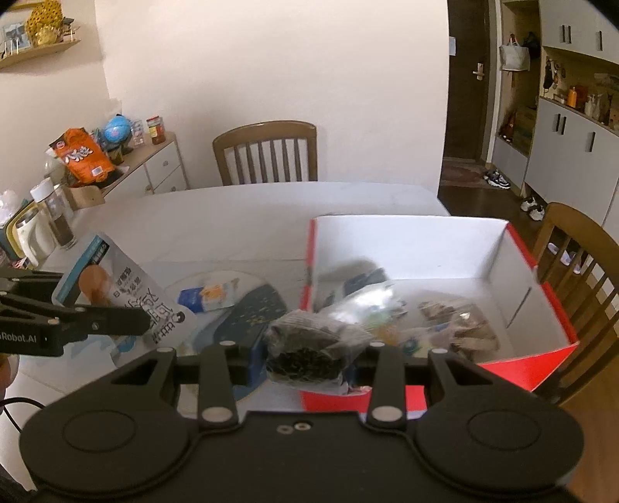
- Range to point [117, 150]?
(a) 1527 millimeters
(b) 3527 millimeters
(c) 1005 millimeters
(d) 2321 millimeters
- (c) 1005 millimeters
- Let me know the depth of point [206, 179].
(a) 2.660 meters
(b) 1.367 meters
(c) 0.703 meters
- (b) 1.367 meters
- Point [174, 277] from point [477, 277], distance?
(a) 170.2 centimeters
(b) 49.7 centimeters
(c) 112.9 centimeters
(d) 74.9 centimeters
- (b) 49.7 centimeters
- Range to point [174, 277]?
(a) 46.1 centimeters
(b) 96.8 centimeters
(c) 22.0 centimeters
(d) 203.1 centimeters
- (a) 46.1 centimeters
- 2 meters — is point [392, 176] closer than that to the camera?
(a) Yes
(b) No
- (a) Yes
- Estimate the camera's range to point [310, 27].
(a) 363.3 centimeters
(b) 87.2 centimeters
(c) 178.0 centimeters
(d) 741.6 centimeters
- (b) 87.2 centimeters
